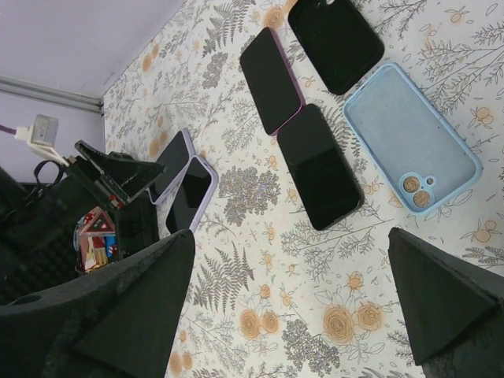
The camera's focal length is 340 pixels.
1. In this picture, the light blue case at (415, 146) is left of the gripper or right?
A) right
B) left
A)
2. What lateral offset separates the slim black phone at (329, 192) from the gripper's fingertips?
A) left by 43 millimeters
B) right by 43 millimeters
B)
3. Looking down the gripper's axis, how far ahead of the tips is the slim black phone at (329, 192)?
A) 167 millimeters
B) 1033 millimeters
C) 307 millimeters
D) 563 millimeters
A)
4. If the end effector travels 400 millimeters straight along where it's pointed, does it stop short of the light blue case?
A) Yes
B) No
B)
